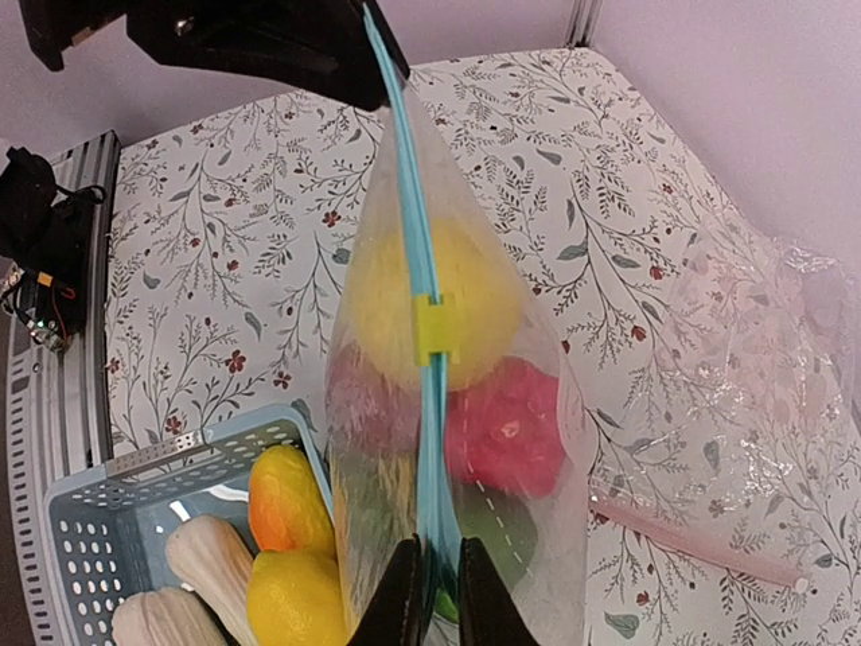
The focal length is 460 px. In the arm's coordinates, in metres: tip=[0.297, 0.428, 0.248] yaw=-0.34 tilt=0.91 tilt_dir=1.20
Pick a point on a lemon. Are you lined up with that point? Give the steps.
Lemon: pixel (293, 588)
Going straight down, the gripper lands at: (438, 554)
Gap right in the picture ≈ -0.068 m
Gap up in the picture ≈ -0.026 m
Picture right, in the arm's axes = (cos(yaw), sin(yaw)) = (cos(-0.34), sin(-0.34)) = (0.943, -0.333)
Picture up, in the arm's axes = (-sin(yaw), cos(yaw)) = (0.333, 0.943)
Move = gap right × picture right + gap up × picture up = -0.068 × (0.943, -0.333) + (-0.026) × (0.333, 0.943) = (-0.073, -0.002) m
Goal = tip + move = (0.297, 0.428) + (-0.073, -0.002) = (0.224, 0.426) m
Length of the move = √((-0.073)² + (-0.002)²) = 0.073 m
Lined up (within 0.02 m)? 0.073 ≥ 0.02, so no
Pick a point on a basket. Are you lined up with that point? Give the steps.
Basket: pixel (115, 512)
Going straight down, the gripper lands at: (438, 554)
Gap right in the picture ≈ -0.246 m
Gap up in the picture ≈ 0.001 m
Picture right, in the arm's axes = (cos(yaw), sin(yaw)) = (cos(-0.34), sin(-0.34)) = (0.943, -0.333)
Picture up, in the arm's axes = (-sin(yaw), cos(yaw)) = (0.333, 0.943)
Move = gap right × picture right + gap up × picture up = -0.246 × (0.943, -0.333) + 0.001 × (0.333, 0.943) = (-0.232, 0.083) m
Goal = tip + move = (0.297, 0.428) + (-0.232, 0.083) = (0.065, 0.511) m
Length of the move = √((-0.232)² + 0.083²) = 0.246 m
Lined up (within 0.02 m)? 0.246 ≥ 0.02, so no
